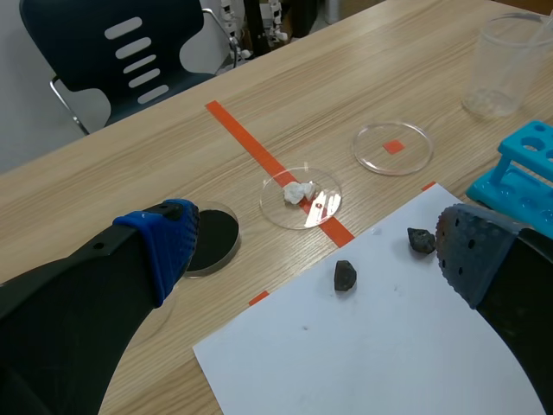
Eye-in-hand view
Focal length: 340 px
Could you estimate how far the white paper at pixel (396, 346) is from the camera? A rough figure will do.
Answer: 27cm.
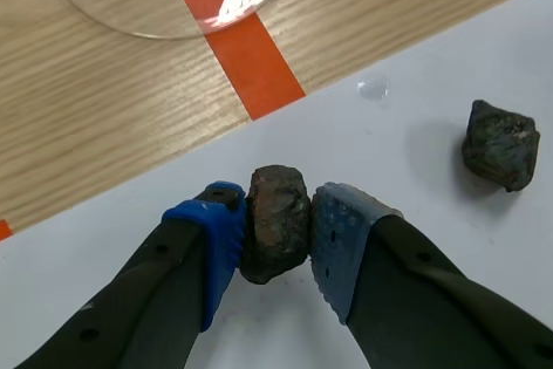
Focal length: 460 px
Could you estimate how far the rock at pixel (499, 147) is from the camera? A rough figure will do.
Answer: 13cm.
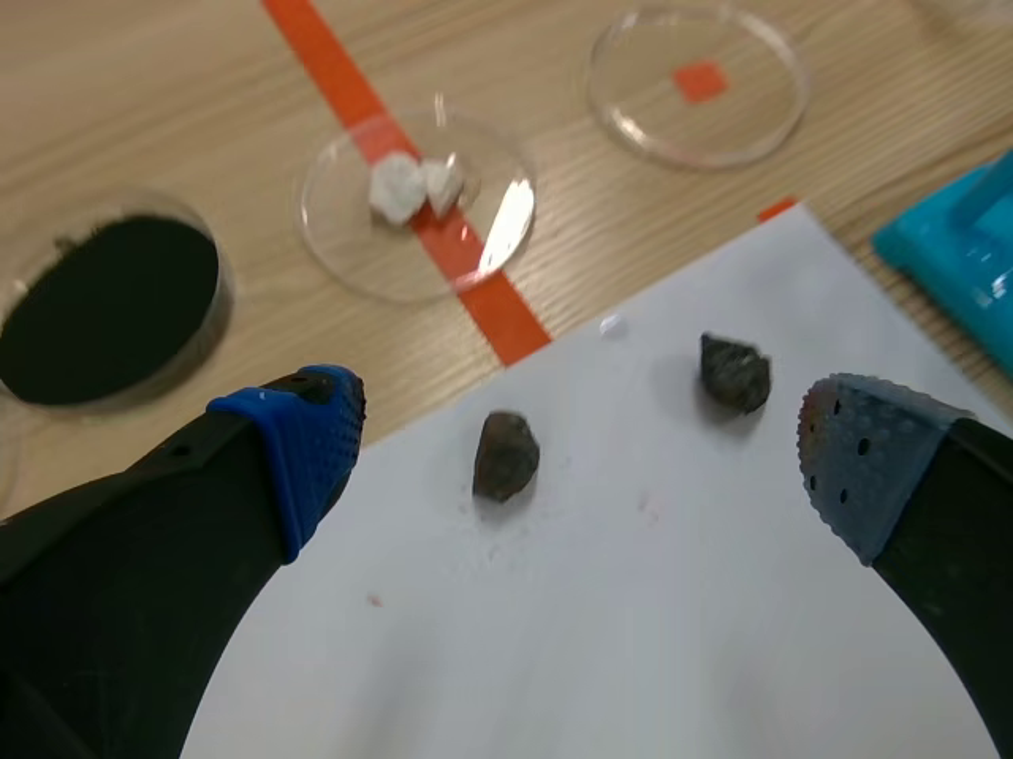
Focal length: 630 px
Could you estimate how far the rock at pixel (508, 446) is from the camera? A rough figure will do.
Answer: 18cm.
